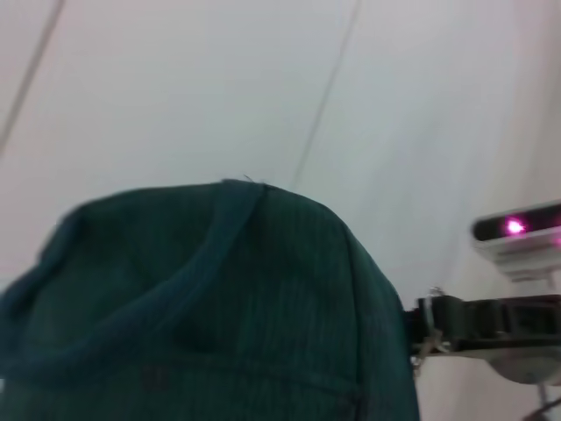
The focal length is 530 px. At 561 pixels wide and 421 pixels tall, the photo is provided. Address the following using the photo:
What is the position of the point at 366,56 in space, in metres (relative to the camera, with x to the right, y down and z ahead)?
(0.130, -0.221, 0.758)

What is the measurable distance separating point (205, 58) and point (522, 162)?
44.44 inches

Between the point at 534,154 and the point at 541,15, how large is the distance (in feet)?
1.229

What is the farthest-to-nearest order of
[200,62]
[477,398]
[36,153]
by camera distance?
[477,398] → [200,62] → [36,153]

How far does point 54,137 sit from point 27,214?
68mm

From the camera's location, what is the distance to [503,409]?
53.78 inches

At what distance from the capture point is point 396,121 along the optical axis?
2.846ft

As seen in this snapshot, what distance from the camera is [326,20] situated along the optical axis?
67.2 cm

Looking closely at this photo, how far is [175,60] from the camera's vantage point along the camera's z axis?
518 millimetres

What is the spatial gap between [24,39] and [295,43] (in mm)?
322

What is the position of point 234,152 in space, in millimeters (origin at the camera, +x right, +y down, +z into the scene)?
(-46, -70, 609)

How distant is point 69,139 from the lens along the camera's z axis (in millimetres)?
459

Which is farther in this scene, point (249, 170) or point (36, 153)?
point (249, 170)

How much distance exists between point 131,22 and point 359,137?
0.415 metres

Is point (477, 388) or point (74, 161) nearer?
point (74, 161)

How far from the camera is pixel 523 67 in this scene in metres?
1.244

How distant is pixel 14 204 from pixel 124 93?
0.135 meters

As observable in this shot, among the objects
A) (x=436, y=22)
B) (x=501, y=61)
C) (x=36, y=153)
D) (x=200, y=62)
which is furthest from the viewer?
(x=501, y=61)

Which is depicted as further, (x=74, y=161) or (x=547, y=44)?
(x=547, y=44)

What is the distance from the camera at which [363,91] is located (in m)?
0.775

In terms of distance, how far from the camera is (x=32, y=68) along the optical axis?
42.2cm

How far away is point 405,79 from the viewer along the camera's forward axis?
0.856m

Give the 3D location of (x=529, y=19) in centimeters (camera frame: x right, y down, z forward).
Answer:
(57.0, -43.3, 120.5)
